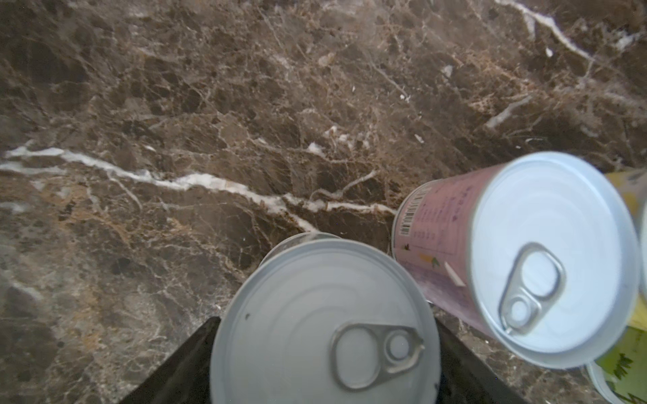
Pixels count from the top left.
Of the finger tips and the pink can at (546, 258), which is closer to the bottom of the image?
The finger tips.

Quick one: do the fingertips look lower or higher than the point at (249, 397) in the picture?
Higher.

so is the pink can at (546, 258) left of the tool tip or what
No.

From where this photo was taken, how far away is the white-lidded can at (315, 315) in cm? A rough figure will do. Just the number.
8

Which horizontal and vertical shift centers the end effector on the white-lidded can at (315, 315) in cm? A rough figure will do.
0 left and 2 up

